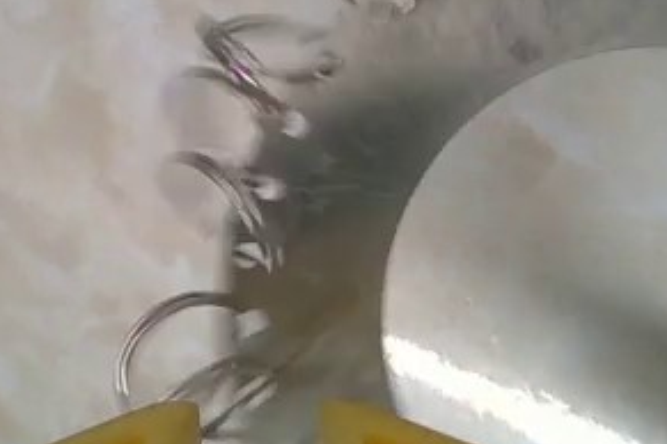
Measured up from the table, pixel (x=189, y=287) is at 0 inches.
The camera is 7 inches above the table.
